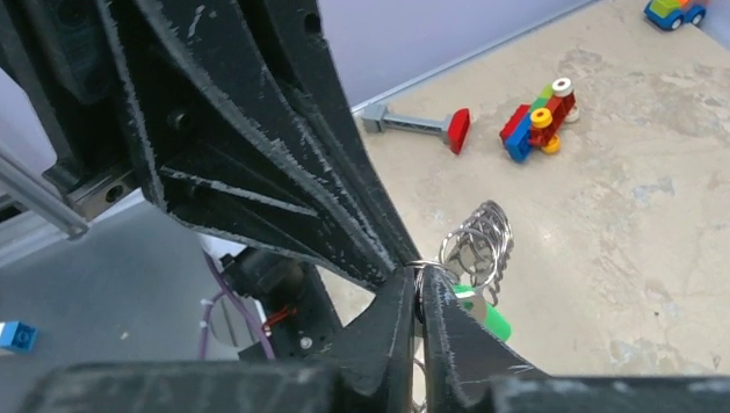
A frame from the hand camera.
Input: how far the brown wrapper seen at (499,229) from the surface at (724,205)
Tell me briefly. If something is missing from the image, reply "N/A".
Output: N/A
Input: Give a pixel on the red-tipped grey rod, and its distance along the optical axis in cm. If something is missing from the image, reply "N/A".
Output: (420,123), 75.3 centimeters
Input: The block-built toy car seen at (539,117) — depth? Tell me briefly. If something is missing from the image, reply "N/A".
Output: It's roughly 66.0 centimeters from the lens.
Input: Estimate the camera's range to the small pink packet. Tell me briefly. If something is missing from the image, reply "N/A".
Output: N/A
